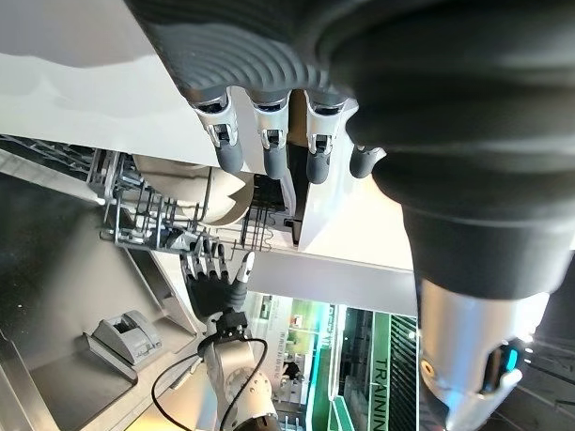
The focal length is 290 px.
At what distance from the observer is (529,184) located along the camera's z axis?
0.048 m

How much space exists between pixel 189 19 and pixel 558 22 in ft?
0.212

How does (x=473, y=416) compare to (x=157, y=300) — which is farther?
(x=157, y=300)

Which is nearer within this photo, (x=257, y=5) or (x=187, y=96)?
(x=257, y=5)

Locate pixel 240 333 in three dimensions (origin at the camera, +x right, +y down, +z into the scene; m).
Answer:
(-0.074, 0.183, 0.445)

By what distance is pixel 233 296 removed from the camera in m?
0.445

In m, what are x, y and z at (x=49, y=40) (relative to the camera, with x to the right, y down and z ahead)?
(-0.095, -0.069, 0.121)

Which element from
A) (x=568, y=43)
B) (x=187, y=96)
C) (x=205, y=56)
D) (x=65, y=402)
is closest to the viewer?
(x=568, y=43)

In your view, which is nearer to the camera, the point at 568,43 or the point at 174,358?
the point at 568,43

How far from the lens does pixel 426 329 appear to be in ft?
0.272

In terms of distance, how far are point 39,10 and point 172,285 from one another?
68.2 centimetres

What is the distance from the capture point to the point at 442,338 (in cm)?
7.9

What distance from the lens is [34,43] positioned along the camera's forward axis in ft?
0.405

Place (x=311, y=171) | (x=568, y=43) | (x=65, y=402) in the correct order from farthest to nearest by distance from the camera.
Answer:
(x=65, y=402)
(x=311, y=171)
(x=568, y=43)

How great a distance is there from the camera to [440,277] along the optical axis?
0.067 metres

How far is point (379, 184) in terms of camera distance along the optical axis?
71mm

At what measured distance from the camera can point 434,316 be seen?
76 millimetres

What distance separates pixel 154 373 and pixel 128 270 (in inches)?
9.28

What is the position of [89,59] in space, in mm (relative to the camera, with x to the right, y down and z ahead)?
(-85, -67, 132)

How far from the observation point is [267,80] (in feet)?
0.280

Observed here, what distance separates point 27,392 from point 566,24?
0.478 metres

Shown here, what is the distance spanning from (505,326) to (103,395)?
0.506m

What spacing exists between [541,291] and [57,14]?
169mm
